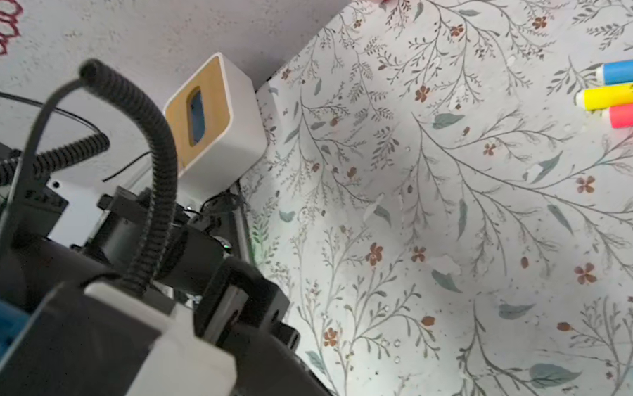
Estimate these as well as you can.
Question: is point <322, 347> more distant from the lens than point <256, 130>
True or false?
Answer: False.

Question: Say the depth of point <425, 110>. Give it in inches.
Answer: Approximately 17.9 inches.

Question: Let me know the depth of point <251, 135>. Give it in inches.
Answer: The camera is 23.4 inches from point <251, 135>.

